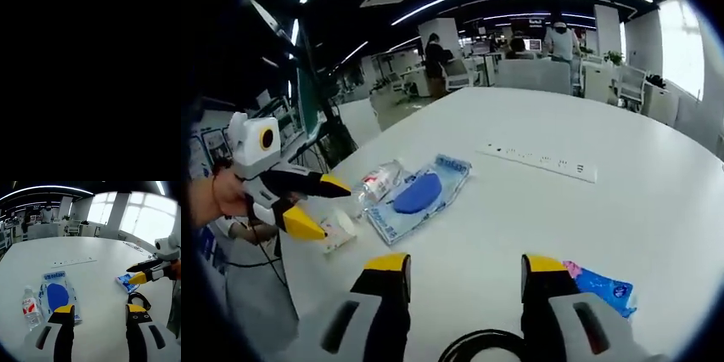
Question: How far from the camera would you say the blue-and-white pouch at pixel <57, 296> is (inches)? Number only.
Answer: 9.6

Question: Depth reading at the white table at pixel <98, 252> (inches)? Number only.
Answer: 24.7

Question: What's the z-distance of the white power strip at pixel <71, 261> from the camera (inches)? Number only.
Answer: 17.8

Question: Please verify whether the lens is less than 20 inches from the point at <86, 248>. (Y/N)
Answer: N.

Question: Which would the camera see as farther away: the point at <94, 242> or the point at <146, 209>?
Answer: point at <146, 209>

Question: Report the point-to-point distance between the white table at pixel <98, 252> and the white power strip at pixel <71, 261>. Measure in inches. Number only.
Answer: 10.3

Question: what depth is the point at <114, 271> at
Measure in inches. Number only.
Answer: 18.0

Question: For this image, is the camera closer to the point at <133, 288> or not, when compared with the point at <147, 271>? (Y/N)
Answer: N.

